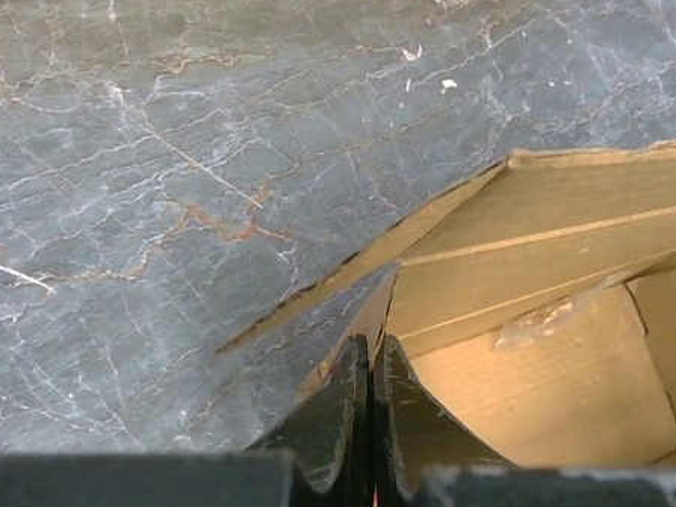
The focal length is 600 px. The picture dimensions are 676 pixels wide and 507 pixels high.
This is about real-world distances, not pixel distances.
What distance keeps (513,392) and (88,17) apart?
25.3 centimetres

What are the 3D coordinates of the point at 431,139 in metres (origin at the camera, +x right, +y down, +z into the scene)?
(0.047, -0.057, 0.298)

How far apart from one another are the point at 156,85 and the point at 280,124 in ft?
0.186

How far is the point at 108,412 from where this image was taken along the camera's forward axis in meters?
0.229

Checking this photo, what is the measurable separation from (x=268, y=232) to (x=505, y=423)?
13.5cm

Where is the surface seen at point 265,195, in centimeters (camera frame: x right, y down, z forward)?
(-3.2, -2.5, 26.9)

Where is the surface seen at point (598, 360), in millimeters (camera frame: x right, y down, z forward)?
(124, 51, 272)

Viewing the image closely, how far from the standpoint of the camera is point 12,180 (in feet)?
0.807

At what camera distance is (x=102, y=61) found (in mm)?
270

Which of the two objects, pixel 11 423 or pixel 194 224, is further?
pixel 194 224

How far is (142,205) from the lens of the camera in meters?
0.255

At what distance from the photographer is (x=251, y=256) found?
0.260 meters

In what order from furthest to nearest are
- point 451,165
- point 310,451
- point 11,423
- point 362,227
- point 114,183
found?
point 451,165 → point 362,227 → point 114,183 → point 11,423 → point 310,451

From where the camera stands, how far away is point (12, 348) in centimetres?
22.8

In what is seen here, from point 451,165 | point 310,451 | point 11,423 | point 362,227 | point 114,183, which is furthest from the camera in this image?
point 451,165

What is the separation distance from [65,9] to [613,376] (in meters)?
0.300

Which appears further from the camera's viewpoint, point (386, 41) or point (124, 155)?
point (386, 41)

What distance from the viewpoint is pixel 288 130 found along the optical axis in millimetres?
281

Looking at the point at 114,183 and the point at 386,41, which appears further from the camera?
the point at 386,41

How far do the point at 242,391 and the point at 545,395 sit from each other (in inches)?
5.34

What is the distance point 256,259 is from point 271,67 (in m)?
0.096

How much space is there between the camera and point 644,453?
0.270 meters

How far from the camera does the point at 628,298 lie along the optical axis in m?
0.277
